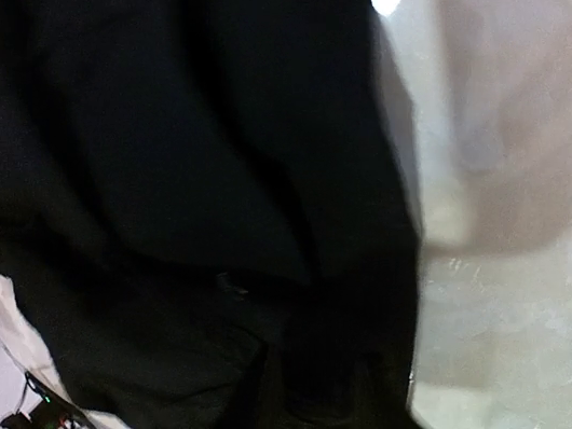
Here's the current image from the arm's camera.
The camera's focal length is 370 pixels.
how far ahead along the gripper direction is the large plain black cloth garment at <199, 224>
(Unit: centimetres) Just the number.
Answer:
3.9
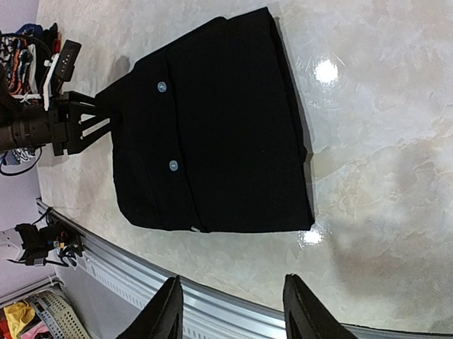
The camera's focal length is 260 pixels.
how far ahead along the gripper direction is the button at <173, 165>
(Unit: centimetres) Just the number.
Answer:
18.9
